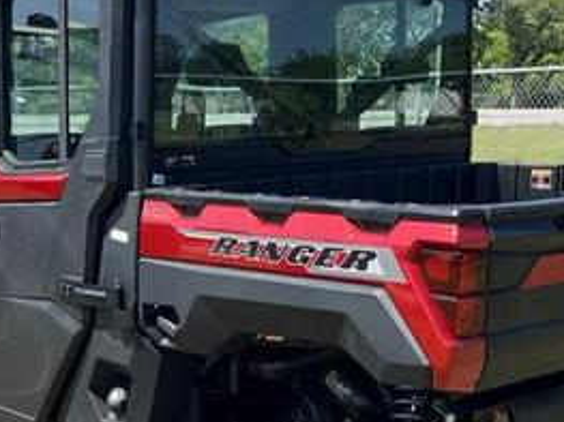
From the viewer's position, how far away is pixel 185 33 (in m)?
3.73

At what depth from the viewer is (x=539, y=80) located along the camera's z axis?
12485mm

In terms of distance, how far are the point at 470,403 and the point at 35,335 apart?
1.51 m

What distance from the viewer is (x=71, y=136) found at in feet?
12.5

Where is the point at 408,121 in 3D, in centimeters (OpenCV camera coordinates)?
(47, -34, 454)

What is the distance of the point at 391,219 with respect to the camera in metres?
2.92

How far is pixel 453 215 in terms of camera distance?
2.80 m

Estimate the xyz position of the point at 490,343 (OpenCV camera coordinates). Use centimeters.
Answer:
(49, 32, 285)

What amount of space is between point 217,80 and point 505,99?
9.59 metres

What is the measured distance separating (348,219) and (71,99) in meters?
1.23

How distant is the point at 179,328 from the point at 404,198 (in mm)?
1337

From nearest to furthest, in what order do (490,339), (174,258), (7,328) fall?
(490,339) → (174,258) → (7,328)

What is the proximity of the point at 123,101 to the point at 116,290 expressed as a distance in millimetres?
584

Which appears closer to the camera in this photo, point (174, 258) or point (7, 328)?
point (174, 258)

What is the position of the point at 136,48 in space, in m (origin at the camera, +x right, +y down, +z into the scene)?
(-0.45, -0.50, 3.59)

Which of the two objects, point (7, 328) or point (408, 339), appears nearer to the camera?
point (408, 339)

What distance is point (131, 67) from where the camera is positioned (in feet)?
11.8

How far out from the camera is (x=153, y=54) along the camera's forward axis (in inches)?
142

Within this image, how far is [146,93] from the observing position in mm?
3599

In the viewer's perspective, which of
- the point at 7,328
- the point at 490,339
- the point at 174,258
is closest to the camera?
the point at 490,339

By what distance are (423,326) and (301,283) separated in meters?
0.40

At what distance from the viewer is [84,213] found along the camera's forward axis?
12.1 ft

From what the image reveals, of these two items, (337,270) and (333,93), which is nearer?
(337,270)
